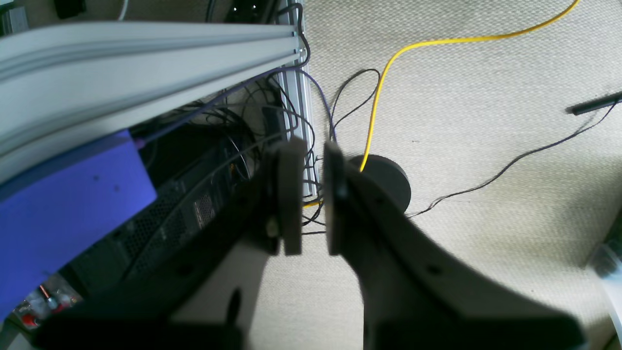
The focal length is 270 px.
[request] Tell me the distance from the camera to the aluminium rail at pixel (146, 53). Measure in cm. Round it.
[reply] ~18 centimetres
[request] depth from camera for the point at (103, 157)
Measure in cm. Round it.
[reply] ~13 centimetres
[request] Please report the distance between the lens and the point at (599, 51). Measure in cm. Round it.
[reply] ~49 centimetres
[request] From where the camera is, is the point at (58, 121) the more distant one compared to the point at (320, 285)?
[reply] no
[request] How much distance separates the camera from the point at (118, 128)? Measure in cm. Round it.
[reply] ~16 centimetres
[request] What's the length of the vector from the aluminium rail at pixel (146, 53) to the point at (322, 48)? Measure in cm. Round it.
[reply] ~45 centimetres
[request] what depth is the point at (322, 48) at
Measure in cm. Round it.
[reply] ~57 centimetres
